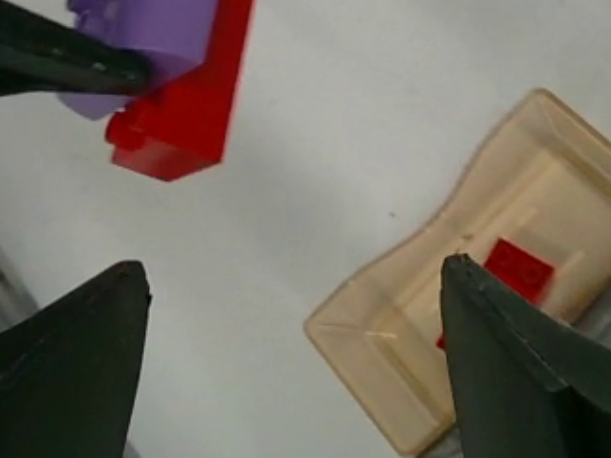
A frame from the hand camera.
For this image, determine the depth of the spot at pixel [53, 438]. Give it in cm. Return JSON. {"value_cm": 9.9}
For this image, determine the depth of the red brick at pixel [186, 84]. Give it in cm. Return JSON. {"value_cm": 18.4}
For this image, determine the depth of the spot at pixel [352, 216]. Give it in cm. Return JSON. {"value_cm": 42.7}
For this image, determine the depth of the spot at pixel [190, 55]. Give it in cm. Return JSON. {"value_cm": 17.3}
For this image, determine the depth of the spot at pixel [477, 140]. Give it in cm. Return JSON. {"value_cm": 40.2}
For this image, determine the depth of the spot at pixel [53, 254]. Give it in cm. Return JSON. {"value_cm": 52.3}
